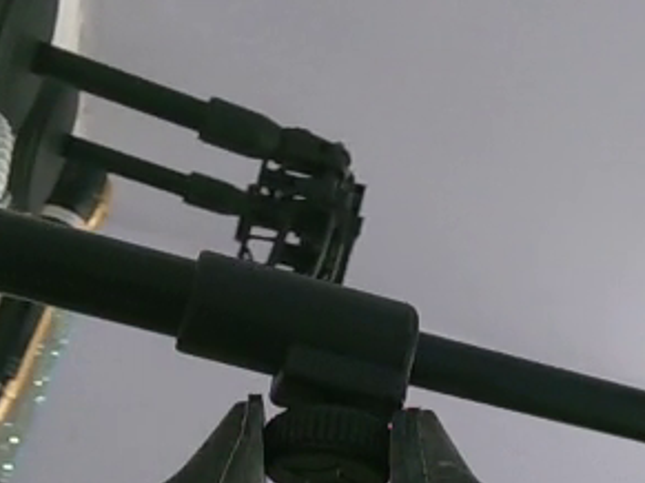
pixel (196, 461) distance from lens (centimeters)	11
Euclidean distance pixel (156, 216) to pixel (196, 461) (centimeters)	94
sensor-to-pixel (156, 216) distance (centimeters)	103
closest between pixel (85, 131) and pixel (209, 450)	pixel (209, 450)
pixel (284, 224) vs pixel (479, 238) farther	pixel (479, 238)
